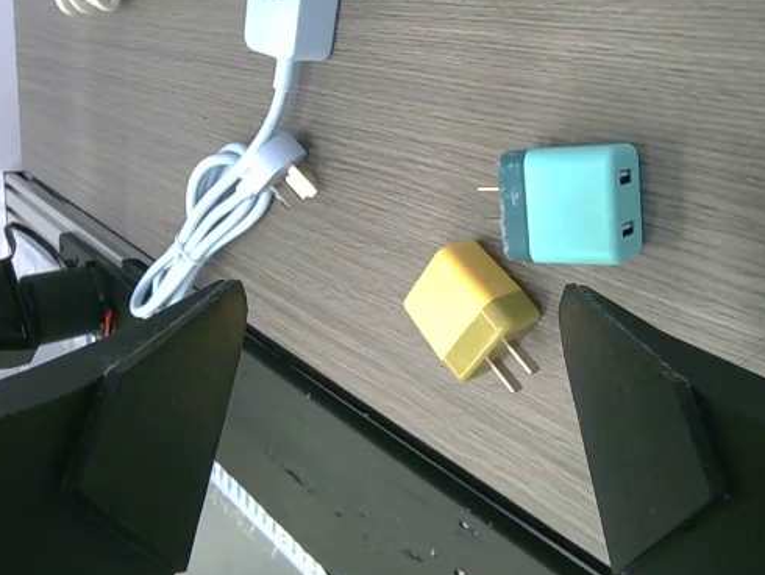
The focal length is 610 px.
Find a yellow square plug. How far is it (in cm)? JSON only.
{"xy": [469, 310], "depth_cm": 24.3}
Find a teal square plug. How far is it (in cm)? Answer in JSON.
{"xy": [570, 200], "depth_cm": 20.7}
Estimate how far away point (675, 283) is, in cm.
21.3
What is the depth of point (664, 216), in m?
0.212
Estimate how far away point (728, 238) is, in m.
0.199
